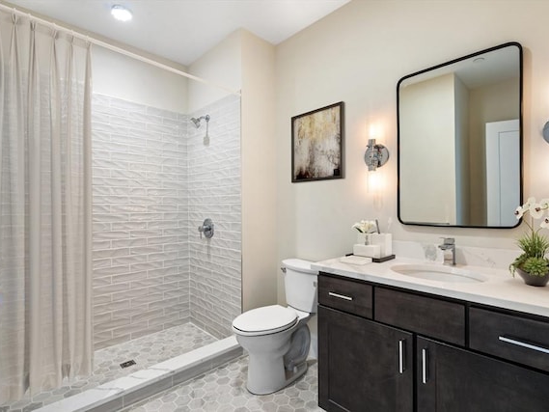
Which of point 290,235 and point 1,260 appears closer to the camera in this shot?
point 1,260

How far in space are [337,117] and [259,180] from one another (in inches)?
33.8

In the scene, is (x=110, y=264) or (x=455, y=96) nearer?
(x=455, y=96)

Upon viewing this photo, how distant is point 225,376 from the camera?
2.01 m

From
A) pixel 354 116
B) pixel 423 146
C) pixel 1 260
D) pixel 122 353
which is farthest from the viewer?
pixel 122 353

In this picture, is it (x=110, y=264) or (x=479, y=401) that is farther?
(x=110, y=264)

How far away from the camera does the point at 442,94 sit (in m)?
1.63

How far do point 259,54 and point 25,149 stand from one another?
189 cm

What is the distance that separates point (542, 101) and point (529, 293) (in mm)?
904

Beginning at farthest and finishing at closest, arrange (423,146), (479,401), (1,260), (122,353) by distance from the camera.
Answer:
(122,353), (423,146), (1,260), (479,401)

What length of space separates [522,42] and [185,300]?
3.27 meters

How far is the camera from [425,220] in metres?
1.68

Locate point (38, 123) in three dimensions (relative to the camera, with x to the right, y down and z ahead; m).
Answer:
(-1.19, -0.41, 1.47)

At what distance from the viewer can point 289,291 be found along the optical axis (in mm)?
2174

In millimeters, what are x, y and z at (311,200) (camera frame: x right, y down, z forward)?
(302, -48, 2350)

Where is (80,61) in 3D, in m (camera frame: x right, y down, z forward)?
(-1.09, -0.81, 1.63)

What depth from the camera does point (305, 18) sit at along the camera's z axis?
227 centimetres

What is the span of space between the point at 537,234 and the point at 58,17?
351cm

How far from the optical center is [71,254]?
5.12ft

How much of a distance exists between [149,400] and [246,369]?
649 mm

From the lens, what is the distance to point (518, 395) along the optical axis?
964 mm

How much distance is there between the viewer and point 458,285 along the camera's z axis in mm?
1175

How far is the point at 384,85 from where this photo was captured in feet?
6.18
